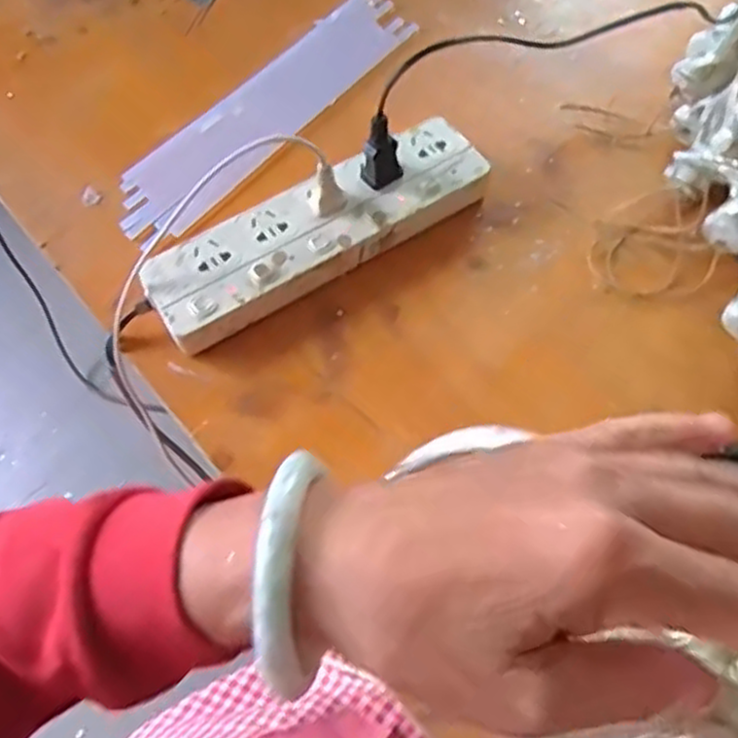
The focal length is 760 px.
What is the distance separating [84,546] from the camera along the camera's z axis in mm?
245

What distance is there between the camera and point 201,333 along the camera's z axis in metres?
0.485

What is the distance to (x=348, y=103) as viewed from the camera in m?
0.620

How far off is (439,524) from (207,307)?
1.011 feet

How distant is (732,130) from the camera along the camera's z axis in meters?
0.489

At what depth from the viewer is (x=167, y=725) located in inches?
21.03

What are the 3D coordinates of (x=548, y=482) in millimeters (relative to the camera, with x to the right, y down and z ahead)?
(48, 30, 212)

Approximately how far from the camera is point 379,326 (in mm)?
519

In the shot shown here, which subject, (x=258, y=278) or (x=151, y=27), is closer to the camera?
(x=258, y=278)

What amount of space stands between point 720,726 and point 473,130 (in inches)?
18.76

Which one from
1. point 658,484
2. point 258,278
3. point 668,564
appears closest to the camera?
point 668,564

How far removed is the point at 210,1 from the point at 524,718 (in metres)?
0.674

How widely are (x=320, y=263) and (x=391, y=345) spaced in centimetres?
7.3

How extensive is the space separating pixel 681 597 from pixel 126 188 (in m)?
0.492

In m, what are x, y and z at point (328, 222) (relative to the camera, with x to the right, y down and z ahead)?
(-0.029, -0.102, 0.516)

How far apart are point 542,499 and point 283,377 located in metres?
0.308

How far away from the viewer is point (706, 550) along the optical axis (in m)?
0.212

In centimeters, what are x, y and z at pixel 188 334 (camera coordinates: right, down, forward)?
(-11.7, -2.3, 48.0)

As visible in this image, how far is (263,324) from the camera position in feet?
1.677

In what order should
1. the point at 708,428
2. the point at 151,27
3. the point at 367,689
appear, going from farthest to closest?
1. the point at 151,27
2. the point at 367,689
3. the point at 708,428

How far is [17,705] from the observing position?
10.40 inches

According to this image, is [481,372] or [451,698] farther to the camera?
[481,372]

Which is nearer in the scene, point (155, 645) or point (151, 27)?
point (155, 645)
